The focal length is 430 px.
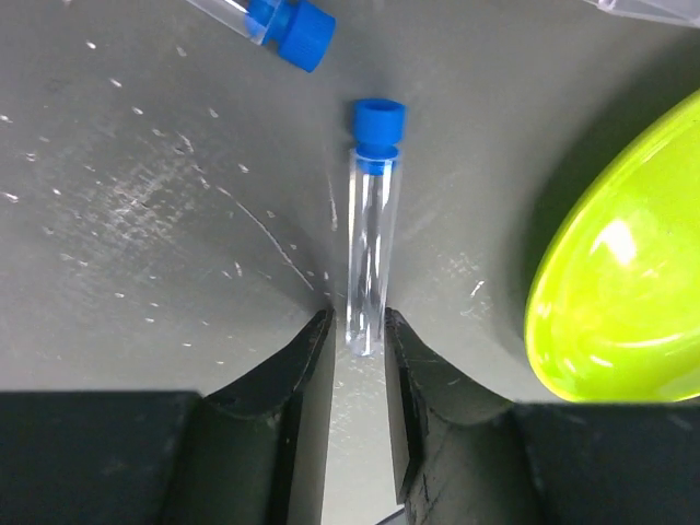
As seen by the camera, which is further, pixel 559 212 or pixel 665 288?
pixel 665 288

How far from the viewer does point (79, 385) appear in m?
0.15

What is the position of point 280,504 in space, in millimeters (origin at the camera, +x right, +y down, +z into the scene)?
(-11, 34, 60)

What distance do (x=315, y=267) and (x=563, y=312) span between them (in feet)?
0.31

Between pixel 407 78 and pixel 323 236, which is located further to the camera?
pixel 323 236

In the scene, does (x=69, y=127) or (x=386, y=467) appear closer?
(x=69, y=127)

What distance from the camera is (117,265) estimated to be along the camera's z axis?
125 mm

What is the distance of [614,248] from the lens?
0.15 metres

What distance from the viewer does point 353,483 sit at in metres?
0.23

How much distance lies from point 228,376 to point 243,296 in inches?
1.56

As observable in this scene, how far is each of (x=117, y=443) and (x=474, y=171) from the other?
11.6cm

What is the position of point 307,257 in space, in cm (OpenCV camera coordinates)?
(-1.5, -0.2, 13.5)

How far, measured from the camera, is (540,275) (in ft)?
0.44

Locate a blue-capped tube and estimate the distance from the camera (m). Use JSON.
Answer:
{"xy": [370, 252], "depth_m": 0.134}

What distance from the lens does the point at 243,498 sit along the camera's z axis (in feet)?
0.14

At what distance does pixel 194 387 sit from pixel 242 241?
69mm

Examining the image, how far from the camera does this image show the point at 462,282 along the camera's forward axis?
15.2cm

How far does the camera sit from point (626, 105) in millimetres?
121
